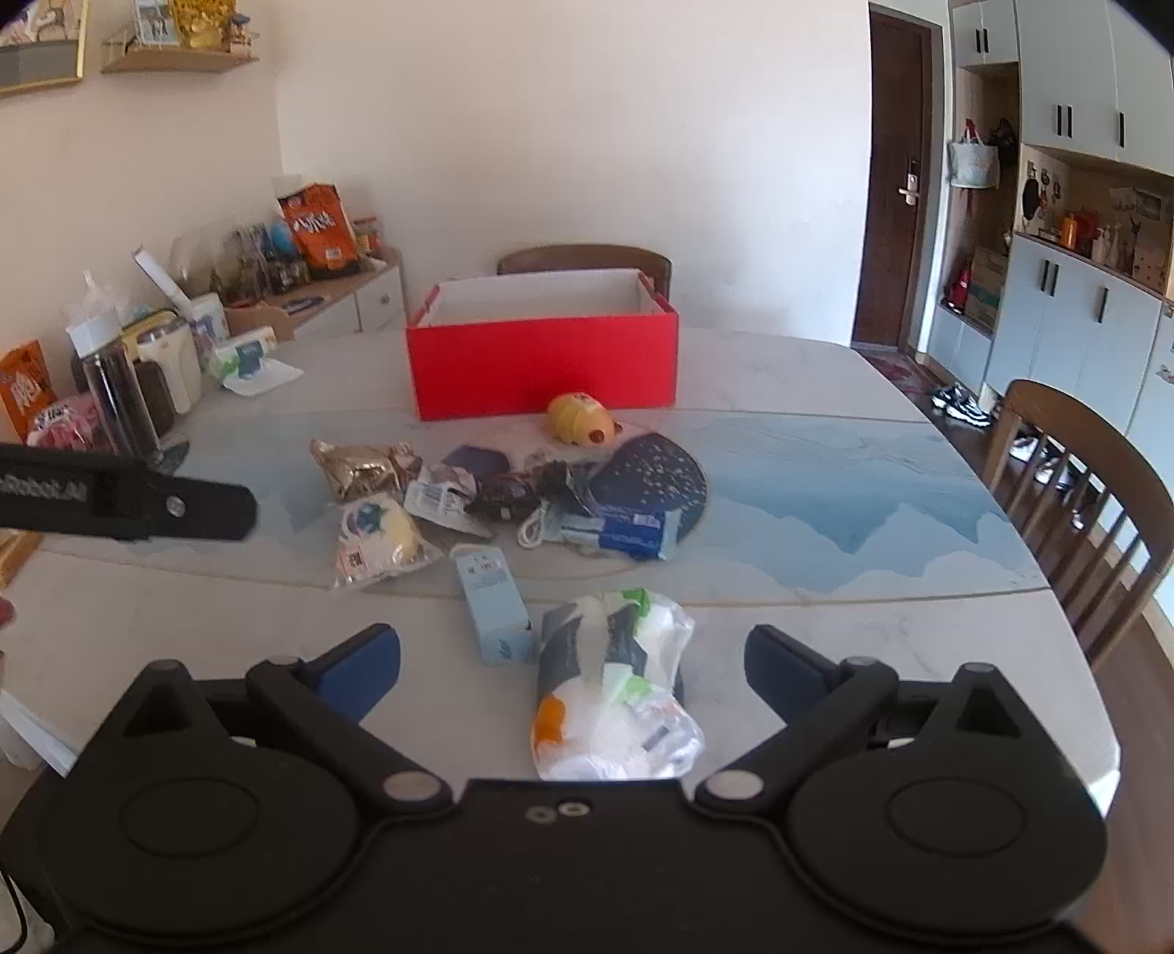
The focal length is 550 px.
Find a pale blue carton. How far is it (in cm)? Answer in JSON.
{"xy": [492, 599], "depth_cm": 31.7}
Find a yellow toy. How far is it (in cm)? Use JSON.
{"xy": [580, 420], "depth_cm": 48.4}
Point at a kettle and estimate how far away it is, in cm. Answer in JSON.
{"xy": [173, 364], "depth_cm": 59.5}
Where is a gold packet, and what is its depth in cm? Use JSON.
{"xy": [360, 463], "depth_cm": 42.4}
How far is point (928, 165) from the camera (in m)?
2.153
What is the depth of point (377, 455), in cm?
43.7
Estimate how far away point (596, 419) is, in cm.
48.2
